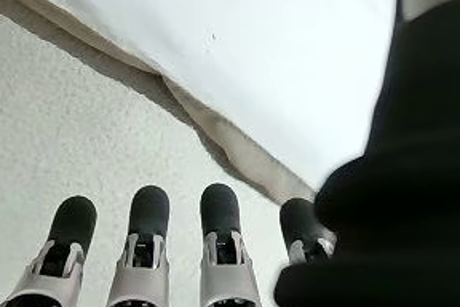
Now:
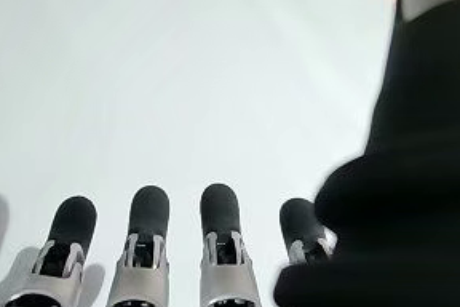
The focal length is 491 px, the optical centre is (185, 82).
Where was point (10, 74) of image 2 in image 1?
out of view
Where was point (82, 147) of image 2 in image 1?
out of view
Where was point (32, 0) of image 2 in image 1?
out of view
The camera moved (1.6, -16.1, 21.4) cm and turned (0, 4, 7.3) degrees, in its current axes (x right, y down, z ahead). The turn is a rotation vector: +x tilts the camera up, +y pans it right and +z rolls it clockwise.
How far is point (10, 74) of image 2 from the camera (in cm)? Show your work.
In image 1: out of view, so can't triangulate
Depth by eye ≈ 29.8 cm
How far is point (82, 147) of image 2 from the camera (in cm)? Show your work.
In image 1: out of view, so can't triangulate
Depth by eye ≈ 29.4 cm
